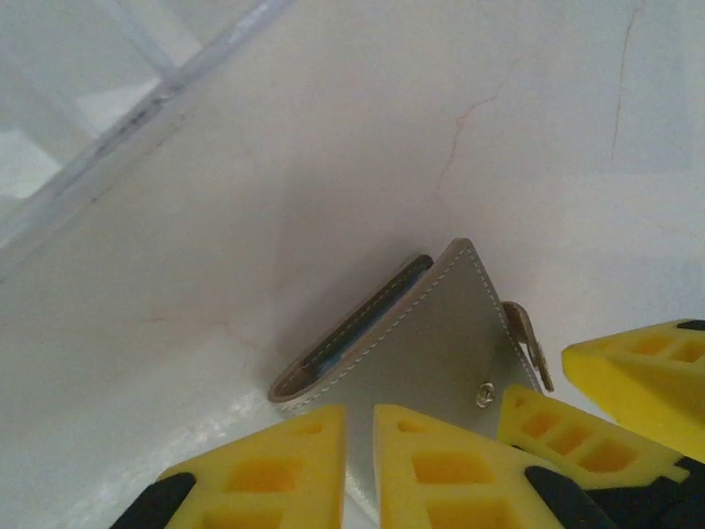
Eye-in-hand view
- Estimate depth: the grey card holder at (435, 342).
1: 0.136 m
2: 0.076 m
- 1: 0.136 m
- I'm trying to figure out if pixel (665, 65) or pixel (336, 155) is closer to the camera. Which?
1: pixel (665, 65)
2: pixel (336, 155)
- 2: pixel (336, 155)
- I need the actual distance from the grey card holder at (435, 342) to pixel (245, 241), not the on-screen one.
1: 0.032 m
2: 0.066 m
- 2: 0.066 m
